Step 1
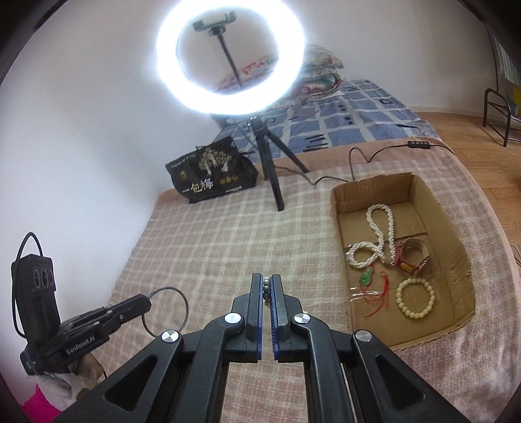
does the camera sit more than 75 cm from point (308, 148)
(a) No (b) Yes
a
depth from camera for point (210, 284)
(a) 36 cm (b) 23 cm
a
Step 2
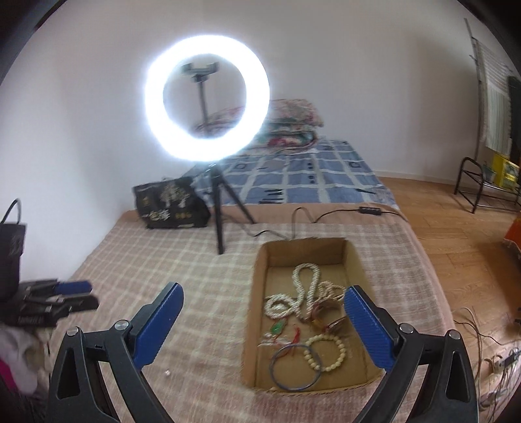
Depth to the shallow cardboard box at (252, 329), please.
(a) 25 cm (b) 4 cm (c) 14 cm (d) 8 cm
a
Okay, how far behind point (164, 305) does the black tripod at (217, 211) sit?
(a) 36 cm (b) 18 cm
a
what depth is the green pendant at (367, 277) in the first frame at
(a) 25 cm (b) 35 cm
a
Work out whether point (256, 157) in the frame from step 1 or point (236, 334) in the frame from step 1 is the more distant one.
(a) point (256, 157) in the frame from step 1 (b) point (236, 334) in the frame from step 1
a
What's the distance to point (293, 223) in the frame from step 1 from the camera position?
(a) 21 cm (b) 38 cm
b
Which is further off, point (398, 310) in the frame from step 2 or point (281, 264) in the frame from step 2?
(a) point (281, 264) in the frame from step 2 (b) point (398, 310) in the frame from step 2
a
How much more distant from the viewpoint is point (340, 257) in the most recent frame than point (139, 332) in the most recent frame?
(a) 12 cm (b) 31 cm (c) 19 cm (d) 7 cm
b
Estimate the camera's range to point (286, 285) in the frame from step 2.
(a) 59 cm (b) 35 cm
b
